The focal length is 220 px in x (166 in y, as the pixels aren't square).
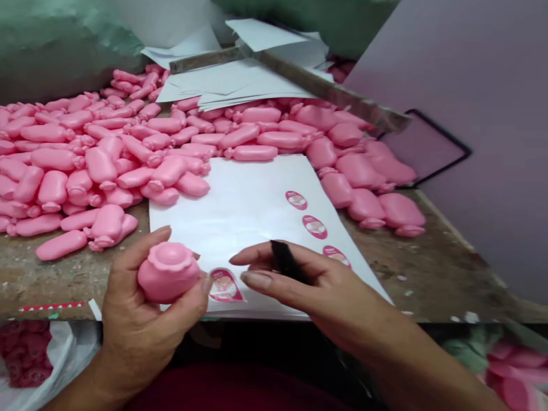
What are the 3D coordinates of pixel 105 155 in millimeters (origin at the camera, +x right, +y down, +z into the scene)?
(-233, -106, 268)

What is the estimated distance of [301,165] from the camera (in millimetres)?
459

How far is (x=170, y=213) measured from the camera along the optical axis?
307 mm

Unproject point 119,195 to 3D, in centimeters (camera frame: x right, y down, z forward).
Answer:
(-21.6, -2.5, 27.8)

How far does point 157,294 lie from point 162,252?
0.053 m

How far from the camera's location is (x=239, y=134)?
43.5 cm

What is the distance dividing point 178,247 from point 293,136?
0.405m

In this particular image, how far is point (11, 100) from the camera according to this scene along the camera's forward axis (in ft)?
1.165

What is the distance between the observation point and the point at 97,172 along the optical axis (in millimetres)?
256

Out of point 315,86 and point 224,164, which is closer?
point 224,164

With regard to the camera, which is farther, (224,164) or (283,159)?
(283,159)

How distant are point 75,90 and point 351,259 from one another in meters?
0.776

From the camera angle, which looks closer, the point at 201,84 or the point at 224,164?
the point at 224,164

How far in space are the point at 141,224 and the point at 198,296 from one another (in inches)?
8.44

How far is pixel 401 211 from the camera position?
435mm

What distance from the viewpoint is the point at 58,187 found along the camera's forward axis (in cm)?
23.1

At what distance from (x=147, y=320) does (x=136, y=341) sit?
1.7cm

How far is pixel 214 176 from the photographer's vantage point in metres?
0.388

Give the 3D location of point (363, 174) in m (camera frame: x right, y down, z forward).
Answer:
(0.119, -0.060, 0.446)

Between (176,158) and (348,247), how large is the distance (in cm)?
28.4

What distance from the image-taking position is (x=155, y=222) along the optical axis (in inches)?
11.26
